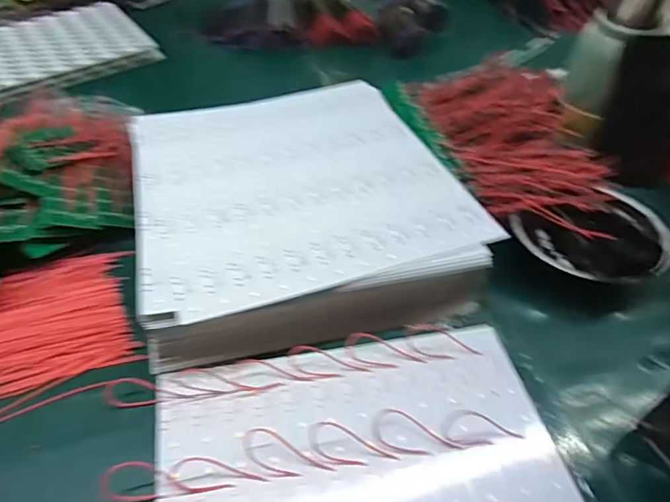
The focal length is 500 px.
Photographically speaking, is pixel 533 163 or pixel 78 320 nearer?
pixel 78 320

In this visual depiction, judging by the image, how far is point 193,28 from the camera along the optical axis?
781 mm

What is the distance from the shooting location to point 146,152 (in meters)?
0.482

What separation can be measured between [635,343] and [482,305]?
0.399ft

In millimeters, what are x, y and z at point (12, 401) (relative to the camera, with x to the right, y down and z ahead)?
(-243, 113, 356)

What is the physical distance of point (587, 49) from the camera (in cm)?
55.7

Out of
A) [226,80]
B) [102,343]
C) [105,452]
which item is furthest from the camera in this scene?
[226,80]

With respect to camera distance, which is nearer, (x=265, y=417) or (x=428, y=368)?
(x=265, y=417)

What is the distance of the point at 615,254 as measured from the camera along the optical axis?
45.6 cm

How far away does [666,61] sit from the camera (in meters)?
0.545

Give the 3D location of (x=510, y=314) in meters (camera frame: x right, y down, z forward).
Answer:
(0.149, 0.055, 0.448)

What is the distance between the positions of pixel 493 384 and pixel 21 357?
371 millimetres

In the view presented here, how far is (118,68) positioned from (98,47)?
0.186 ft

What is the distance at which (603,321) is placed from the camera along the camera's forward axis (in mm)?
453

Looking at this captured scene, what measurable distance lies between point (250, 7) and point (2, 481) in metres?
0.755

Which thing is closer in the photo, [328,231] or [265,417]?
[265,417]

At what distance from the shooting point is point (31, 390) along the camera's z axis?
36.3 cm

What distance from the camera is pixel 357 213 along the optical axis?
44.2 cm

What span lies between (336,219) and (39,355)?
0.267 m

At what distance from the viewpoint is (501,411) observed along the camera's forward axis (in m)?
0.384

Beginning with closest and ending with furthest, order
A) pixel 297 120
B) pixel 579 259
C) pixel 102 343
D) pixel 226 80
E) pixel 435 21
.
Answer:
1. pixel 102 343
2. pixel 579 259
3. pixel 297 120
4. pixel 226 80
5. pixel 435 21

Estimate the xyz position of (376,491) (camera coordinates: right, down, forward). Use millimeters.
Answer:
(27, 161, 340)
